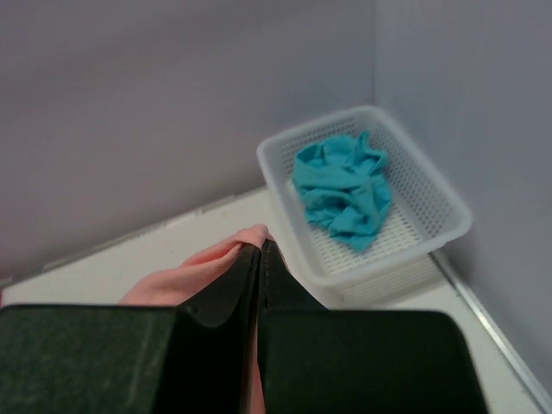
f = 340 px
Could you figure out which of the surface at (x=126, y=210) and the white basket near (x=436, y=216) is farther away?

surface at (x=126, y=210)

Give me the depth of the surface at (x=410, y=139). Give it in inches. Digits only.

23.6

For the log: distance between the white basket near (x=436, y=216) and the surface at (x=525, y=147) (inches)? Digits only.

8.3

